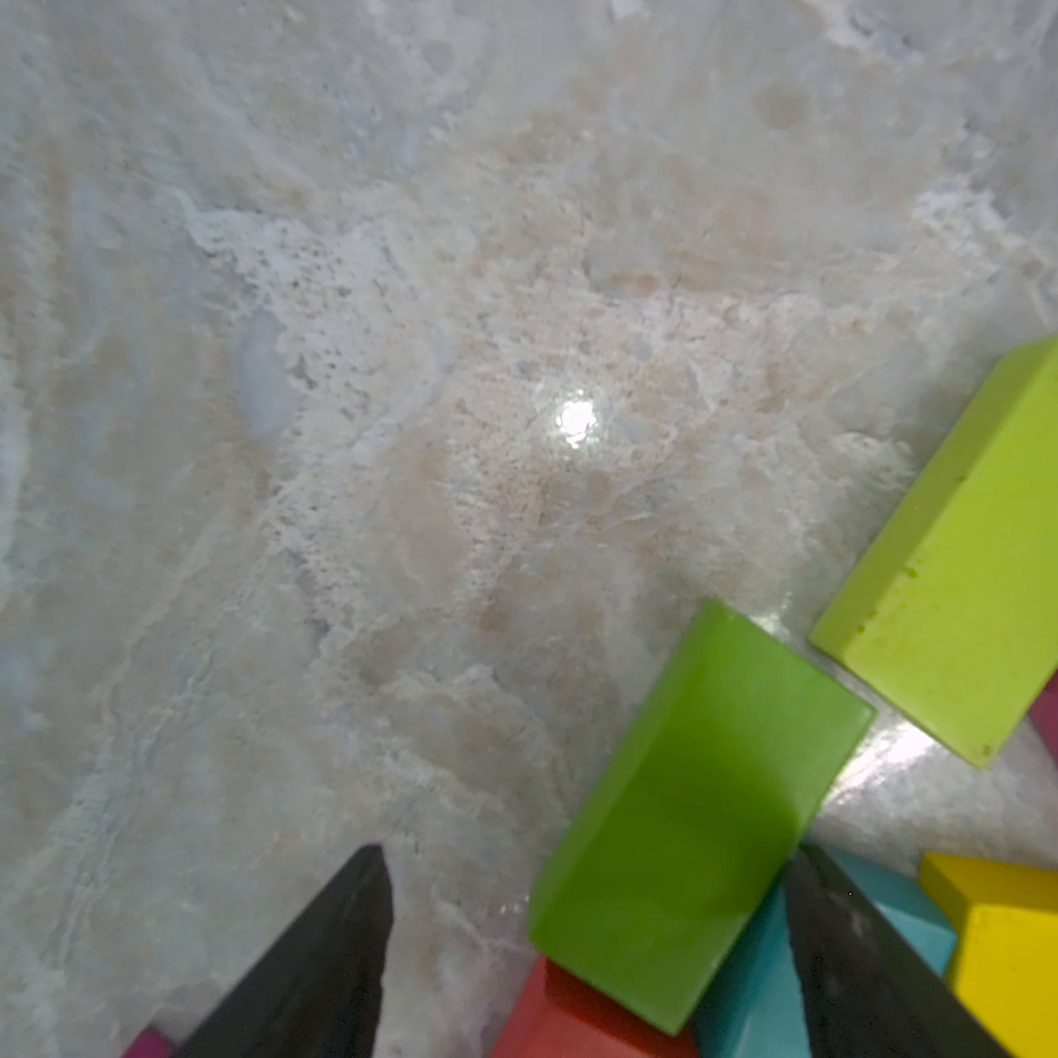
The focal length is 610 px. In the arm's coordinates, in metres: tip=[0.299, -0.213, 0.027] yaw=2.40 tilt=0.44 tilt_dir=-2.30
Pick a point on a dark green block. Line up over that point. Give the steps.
Dark green block: at (695, 818)
Where the gripper would land: (592, 854)
Offset right in the image ≈ 0.017 m
Offset up in the image ≈ 0.005 m
Image right, in the arm's axes = (cos(yaw), sin(yaw)) = (cos(2.40), sin(2.40)) = (-0.737, 0.675)
Image up, in the arm's axes = (-sin(yaw), cos(yaw)) = (-0.675, -0.737)
Move = offset right · image right + offset up · image up = 0.017 · (-0.737, 0.675) + 0.005 · (-0.675, -0.737) = (-0.016, 0.008) m
Goal = tip + move = (0.299, -0.213) + (-0.016, 0.008) = (0.283, -0.205) m
Length of the move = √((-0.016)² + 0.008²) = 0.018 m
Lined up to begin with (within 0.02 m)? 0.018 < 0.02, so yes
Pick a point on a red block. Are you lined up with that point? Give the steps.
Red block: at (574, 1014)
Where the gripper would land: (592, 854)
Offset right in the image ≈ -0.003 m
Offset up in the image ≈ -0.026 m
Image right, in the arm's axes = (cos(yaw), sin(yaw)) = (cos(2.40), sin(2.40)) = (-0.737, 0.675)
Image up, in the arm's axes = (-sin(yaw), cos(yaw)) = (-0.675, -0.737)
Move = offset right · image right + offset up · image up = -0.003 · (-0.737, 0.675) + (-0.026) · (-0.675, -0.737) = (0.020, 0.017) m
Goal = tip + move = (0.299, -0.213) + (0.020, 0.017) = (0.319, -0.196) m
Length of the move = √(0.020² + 0.017²) = 0.026 m
Lined up (within 0.02 m)? 0.026 ≥ 0.02, so no
